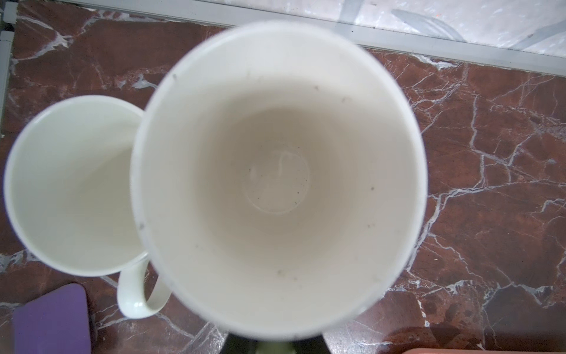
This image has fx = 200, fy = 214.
What's the z-distance of point x=434, y=249 from the camera?
Answer:
20.7 cm
Estimate depth: point x=445, y=149.
Answer:
21.0 cm
How far away from the viewer does point x=108, y=58 sit?
Answer:
19.9 cm
Quick one: depth of point x=136, y=255?
Answer:
10.1 cm
I need to know which of point x=66, y=262 and point x=437, y=21 is farther from the camera.
Answer:
Point x=437, y=21
